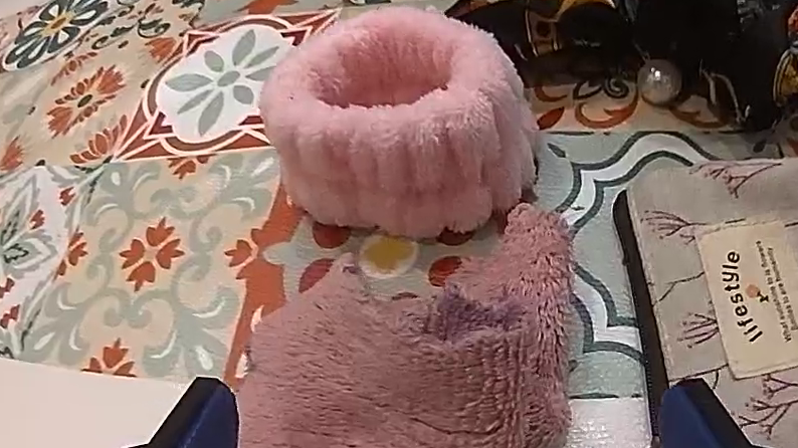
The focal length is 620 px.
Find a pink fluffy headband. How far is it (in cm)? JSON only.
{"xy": [400, 124], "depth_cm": 16.0}
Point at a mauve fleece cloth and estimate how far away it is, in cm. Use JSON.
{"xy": [394, 423], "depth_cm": 12.1}
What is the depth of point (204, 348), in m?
0.18
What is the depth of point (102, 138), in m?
0.26
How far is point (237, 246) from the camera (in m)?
0.20
